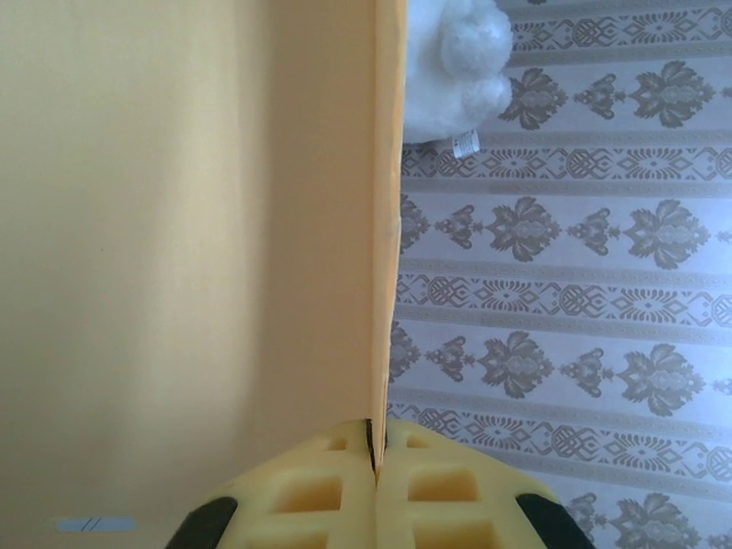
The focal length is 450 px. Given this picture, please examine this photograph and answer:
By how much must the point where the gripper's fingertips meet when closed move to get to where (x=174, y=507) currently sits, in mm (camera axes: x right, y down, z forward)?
(-51, 24, 20)

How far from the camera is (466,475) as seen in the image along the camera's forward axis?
7.0 centimetres

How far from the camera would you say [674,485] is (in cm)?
41.8

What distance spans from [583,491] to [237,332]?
1.487ft

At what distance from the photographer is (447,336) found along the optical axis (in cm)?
48.0

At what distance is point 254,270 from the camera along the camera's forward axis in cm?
10.9

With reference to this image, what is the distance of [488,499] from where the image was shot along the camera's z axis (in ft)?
0.207

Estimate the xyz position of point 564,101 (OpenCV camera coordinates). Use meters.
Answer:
(0.206, -0.183, 0.468)

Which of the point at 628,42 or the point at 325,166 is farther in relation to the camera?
the point at 628,42

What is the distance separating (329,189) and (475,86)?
1.020ft

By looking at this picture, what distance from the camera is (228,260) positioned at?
0.109 metres

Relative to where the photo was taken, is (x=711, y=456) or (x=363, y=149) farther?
(x=711, y=456)

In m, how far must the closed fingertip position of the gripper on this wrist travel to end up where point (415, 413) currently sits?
0.408

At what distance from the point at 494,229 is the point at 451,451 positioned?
42.5 centimetres

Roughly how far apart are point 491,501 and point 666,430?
464 mm

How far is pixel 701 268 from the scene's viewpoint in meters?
0.426

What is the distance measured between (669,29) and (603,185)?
0.172m

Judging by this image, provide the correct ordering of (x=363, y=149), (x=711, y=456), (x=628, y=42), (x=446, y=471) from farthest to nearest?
(x=628, y=42) > (x=711, y=456) > (x=363, y=149) > (x=446, y=471)

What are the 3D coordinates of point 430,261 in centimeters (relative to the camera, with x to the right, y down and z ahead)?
(6.7, -1.4, 49.0)

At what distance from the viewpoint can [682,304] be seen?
0.428 meters

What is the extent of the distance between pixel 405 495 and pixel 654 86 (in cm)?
52.8

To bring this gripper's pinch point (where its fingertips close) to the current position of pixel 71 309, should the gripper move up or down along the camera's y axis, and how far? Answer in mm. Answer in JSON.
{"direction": "up", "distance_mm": 28}

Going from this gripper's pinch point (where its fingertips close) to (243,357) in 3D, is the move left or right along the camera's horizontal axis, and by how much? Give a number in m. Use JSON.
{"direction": "left", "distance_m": 0.033}

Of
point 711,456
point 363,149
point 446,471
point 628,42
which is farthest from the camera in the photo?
point 628,42

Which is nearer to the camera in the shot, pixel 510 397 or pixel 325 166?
pixel 325 166

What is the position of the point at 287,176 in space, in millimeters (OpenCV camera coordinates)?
(-19, -22, 102)

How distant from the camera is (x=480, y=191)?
48.3 centimetres
